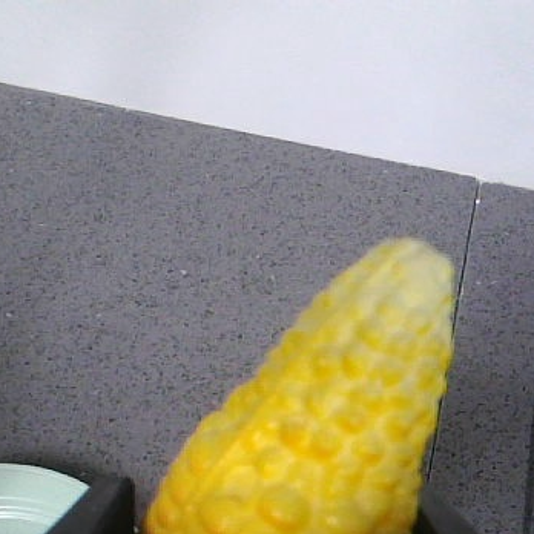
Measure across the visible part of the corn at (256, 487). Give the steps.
Real size ≈ 3.4 cm
Edge pixels: (170, 469), (412, 520)
Size in the image = √((412 - 170)² + (520 - 469)²) = 247 px
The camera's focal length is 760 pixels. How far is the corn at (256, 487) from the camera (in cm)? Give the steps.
Depth = focal length × real size / size in the image = 760 × 3.4 / 247 = 10.5 cm
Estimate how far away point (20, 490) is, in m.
0.410
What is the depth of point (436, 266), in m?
0.111
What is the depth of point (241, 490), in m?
0.098
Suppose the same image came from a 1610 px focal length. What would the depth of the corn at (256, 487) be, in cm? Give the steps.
Depth = focal length × real size / size in the image = 1610 × 3.4 / 247 = 22.2 cm
